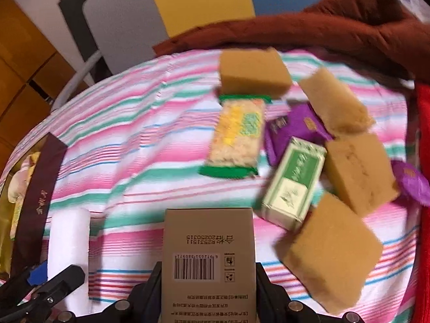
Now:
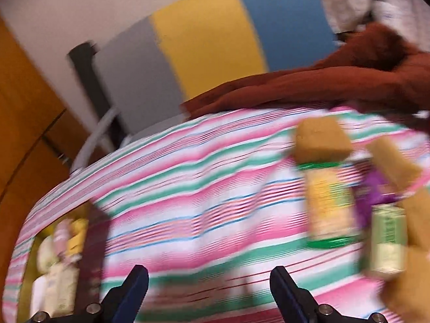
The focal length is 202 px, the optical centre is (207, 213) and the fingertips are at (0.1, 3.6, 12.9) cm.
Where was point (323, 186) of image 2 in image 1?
[236, 115]
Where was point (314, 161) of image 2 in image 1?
[237, 92]
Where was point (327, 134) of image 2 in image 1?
[255, 64]
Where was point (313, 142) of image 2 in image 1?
[234, 71]
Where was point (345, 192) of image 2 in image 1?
[260, 123]
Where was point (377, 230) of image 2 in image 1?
[284, 165]
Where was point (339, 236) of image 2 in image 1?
[239, 166]
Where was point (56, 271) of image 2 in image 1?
[19, 200]
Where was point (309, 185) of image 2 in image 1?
[223, 113]
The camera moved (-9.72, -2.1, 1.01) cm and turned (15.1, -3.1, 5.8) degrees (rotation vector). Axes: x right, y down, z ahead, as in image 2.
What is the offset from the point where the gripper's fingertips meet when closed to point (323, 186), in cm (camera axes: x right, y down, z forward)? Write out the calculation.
Same point in image 1: (236, 115)
Lens distortion: too large to triangulate
Estimated depth ≈ 19.6 cm
Right of the camera ≈ 12.9 cm
Down from the camera ≈ -3.0 cm
From the fingertips = (right, down, depth) - fingertips = (12.9, -3.0, 19.6) - (0.1, 3.6, 12.9) = (12.8, -6.6, 6.7) cm
Between the fingers? no
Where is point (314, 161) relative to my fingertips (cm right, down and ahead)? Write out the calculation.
Same point in image 1: (237, 92)
Lens distortion: too large to triangulate
Estimated depth ≈ 21.6 cm
Right of the camera ≈ 13.1 cm
Down from the camera ≈ -6.4 cm
From the fingertips = (right, down, depth) - fingertips = (13.1, -6.4, 21.6) - (0.1, 3.6, 12.9) = (13.0, -10.0, 8.7) cm
Between the fingers? no
